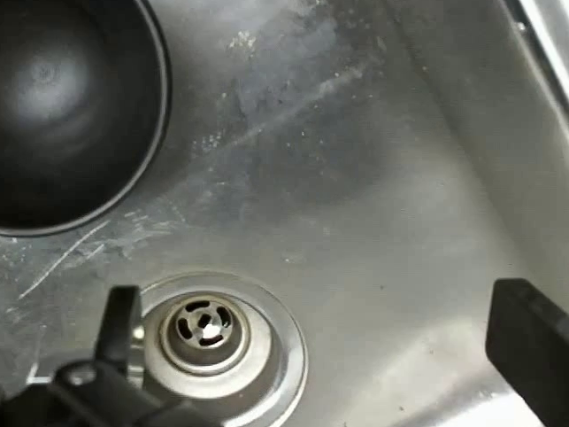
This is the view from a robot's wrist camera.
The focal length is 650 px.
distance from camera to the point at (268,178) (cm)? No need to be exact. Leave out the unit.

31

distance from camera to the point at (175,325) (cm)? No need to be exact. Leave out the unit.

33

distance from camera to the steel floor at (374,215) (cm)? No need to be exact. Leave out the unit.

32

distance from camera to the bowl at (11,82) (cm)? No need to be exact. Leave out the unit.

27

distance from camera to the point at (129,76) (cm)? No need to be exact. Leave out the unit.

27

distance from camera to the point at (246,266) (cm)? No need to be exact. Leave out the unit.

33

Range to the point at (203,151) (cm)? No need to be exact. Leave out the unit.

31

